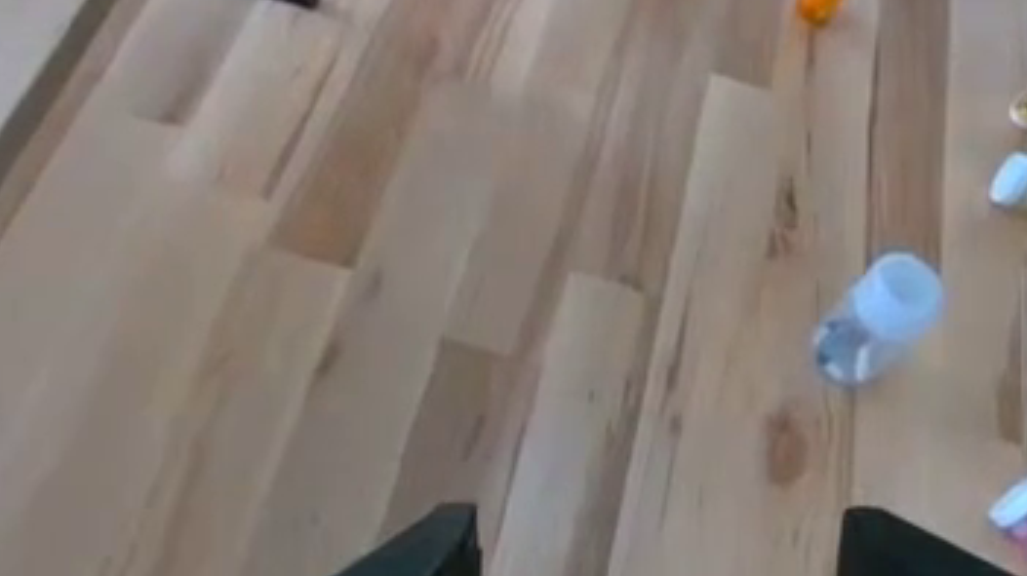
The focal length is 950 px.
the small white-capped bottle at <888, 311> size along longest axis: 0.07 metres.
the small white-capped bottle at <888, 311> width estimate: 0.03 metres.
